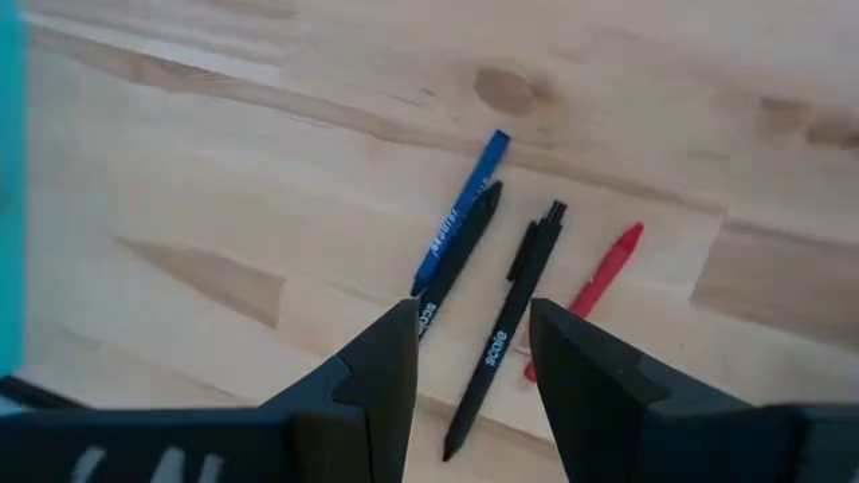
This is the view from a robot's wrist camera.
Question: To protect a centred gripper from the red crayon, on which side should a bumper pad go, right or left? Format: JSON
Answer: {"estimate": "right"}

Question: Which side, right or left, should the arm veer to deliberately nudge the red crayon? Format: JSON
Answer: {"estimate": "right"}

